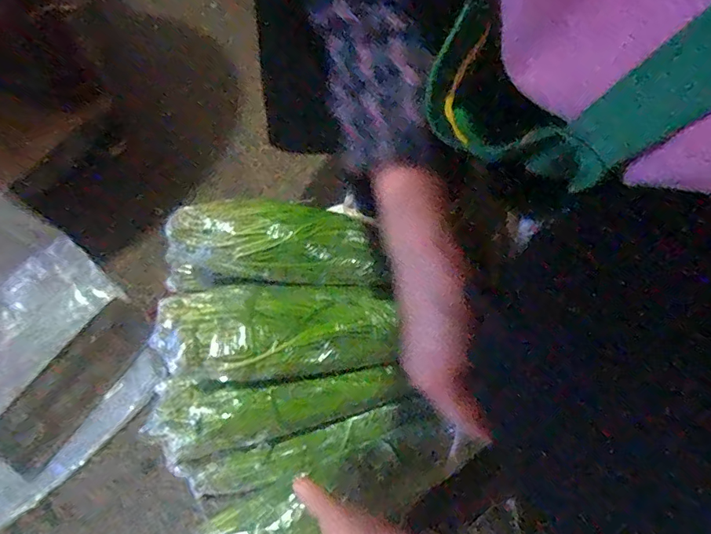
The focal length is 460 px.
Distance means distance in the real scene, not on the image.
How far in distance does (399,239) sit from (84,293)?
0.52 m

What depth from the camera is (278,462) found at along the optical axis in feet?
1.54

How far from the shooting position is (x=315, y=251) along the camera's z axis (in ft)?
1.59

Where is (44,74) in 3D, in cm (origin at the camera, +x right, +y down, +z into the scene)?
(-39.2, -24.3, 58.0)

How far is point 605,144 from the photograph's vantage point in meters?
0.21

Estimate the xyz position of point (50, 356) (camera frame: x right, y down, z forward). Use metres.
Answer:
(-0.399, 0.117, 0.603)

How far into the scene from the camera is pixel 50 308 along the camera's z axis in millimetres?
629

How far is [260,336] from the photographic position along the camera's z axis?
0.40 meters

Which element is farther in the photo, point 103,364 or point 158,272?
point 158,272

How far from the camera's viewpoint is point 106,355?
1.964 feet

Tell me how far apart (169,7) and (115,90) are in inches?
5.63

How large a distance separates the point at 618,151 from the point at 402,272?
147 millimetres

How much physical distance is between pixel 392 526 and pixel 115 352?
447 mm

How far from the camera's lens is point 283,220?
472 millimetres

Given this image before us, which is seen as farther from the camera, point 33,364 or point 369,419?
point 33,364

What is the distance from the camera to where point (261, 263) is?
18.69 inches

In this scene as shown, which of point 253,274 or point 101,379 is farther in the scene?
point 101,379

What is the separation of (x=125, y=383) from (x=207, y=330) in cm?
26.6

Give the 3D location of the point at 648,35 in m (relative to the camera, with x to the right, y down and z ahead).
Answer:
(0.128, -0.101, 0.201)

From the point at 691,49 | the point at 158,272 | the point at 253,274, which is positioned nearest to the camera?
the point at 691,49

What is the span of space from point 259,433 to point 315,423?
0.193 feet

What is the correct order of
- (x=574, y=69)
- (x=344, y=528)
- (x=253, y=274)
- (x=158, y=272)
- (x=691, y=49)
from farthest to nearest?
(x=158, y=272) → (x=253, y=274) → (x=344, y=528) → (x=574, y=69) → (x=691, y=49)

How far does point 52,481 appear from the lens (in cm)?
51.1
